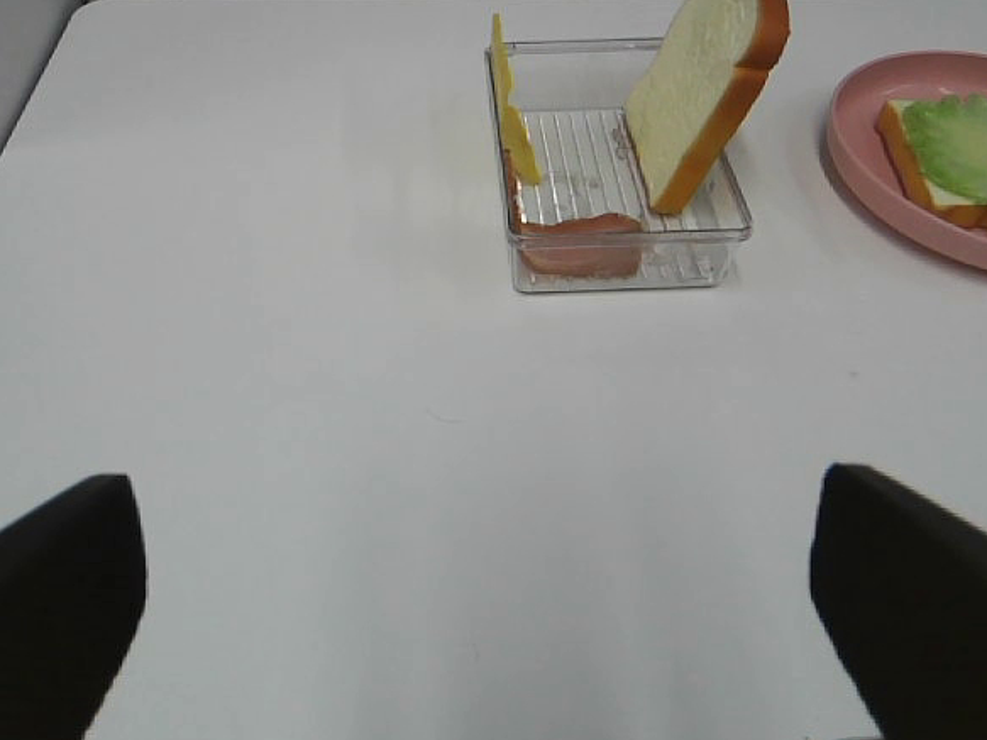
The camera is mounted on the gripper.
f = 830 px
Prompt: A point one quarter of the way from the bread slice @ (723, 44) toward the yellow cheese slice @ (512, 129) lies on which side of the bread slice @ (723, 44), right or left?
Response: left

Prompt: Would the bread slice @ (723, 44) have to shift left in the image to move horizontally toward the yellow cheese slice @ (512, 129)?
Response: yes

